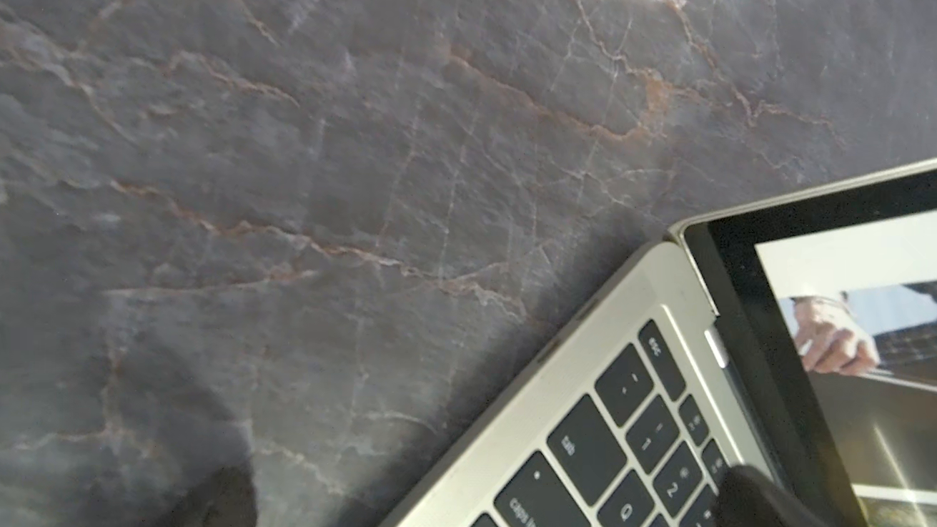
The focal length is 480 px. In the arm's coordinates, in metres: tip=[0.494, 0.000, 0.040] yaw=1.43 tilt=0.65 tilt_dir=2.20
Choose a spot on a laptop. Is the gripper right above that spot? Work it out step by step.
Laptop: at (799, 342)
Spot straight below the gripper: (440, 460)
Gap right in the image ≈ 0.103 m
Gap up in the image ≈ 0.017 m
Image right, in the arm's axes = (cos(yaw), sin(yaw)) = (cos(1.43), sin(1.43)) = (0.140, 0.990)
Image up, in the arm's axes = (-sin(yaw), cos(yaw)) = (-0.990, 0.140)
Move = gap right × image right + gap up × image up = 0.103 × (0.140, 0.990) + 0.017 × (-0.990, 0.140) = (-0.002, 0.104) m
Goal = tip + move = (0.494, 0.000) + (-0.002, 0.104) = (0.492, 0.104) m
Distance to move = √((-0.002)² + 0.104²) = 0.104 m
Lined up (within 0.02 m)? 0.104 ≥ 0.02, so no
